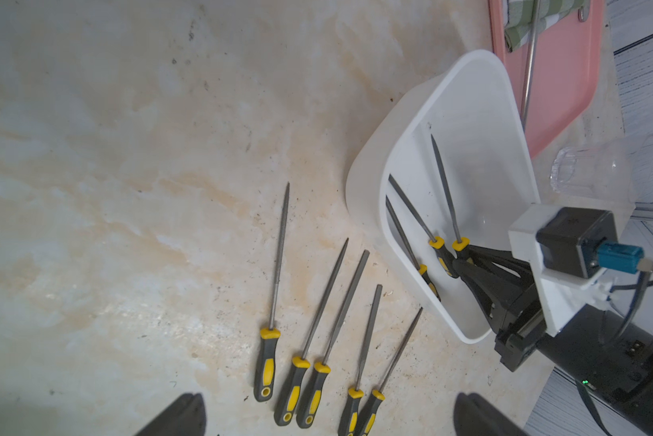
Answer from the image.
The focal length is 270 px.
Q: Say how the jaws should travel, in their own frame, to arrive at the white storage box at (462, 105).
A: 5.2 in to the right; 3.3 in up; 8.4 in forward.
